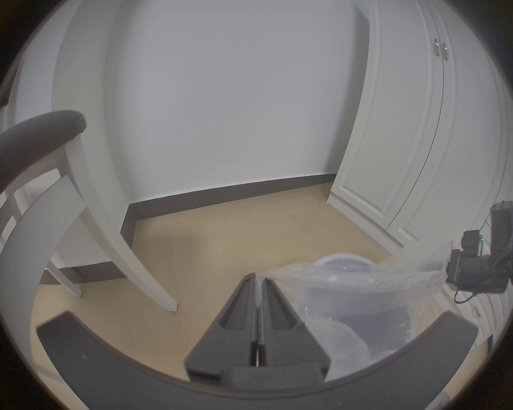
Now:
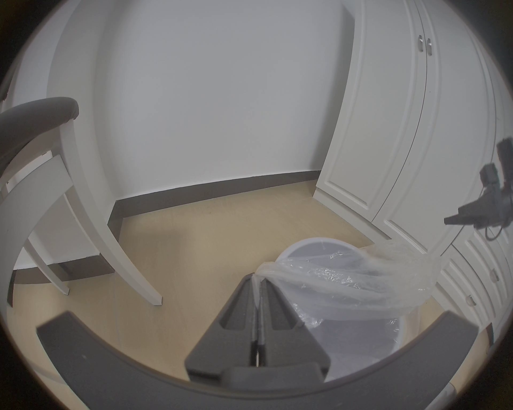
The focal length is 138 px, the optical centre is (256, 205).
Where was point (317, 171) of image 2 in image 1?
[332, 175]
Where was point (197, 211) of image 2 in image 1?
[211, 215]
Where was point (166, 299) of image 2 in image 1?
[181, 305]
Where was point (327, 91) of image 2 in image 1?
[342, 93]
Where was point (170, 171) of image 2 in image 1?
[184, 175]
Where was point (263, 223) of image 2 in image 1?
[278, 228]
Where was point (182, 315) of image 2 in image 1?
[196, 322]
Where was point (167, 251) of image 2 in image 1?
[182, 256]
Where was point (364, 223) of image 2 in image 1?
[377, 230]
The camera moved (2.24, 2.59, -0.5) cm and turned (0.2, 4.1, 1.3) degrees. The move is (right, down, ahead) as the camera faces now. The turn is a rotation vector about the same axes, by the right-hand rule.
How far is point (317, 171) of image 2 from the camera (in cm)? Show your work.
Same point in image 1: (332, 175)
Lens distortion: too large to triangulate
Depth by eye: about 113.9 cm
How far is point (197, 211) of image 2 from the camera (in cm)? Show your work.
Same point in image 1: (211, 215)
Lens distortion: small
Without the rotation = (211, 215) rotated by (-0.2, -4.1, -1.3) degrees = (200, 217)
Disparity in y = 217 - 211 = 6 px, too small to triangulate
Depth by eye: about 60.3 cm
